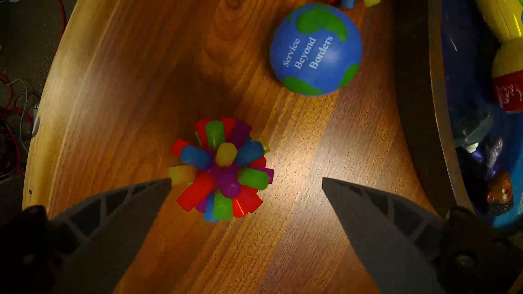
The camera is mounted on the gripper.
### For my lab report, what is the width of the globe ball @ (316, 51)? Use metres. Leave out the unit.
0.060

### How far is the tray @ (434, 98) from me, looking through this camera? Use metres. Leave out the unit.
0.152

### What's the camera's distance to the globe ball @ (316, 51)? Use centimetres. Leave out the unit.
13.2

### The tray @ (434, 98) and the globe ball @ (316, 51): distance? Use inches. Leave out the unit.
4.1

